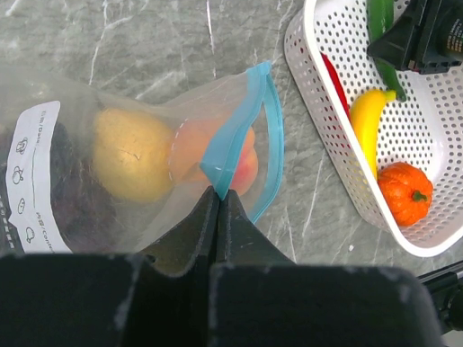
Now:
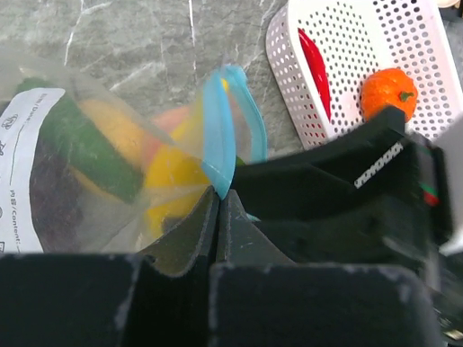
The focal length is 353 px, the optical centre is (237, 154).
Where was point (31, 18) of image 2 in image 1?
[59, 36]
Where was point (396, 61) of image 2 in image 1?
hidden
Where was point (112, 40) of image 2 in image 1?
[135, 52]
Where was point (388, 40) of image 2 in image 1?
hidden
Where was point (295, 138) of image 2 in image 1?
[317, 140]
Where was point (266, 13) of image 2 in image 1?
[284, 17]
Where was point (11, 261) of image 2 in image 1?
on the gripper
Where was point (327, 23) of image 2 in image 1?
[347, 23]
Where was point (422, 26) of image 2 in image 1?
hidden
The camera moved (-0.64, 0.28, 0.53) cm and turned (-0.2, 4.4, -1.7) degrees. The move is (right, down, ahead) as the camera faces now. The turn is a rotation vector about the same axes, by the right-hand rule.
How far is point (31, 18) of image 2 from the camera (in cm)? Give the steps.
In image 1: (59, 36)
Lens distortion: small
Without the rotation = (59, 36) rotated by (0.2, -4.4, 1.7) degrees = (27, 24)
Disparity in y = 24 − 18 = 6 px, too small to triangulate
Depth ≈ 30.9 cm
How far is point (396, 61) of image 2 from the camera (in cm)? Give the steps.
In image 1: hidden, so can't triangulate
Depth ≈ 51.1 cm
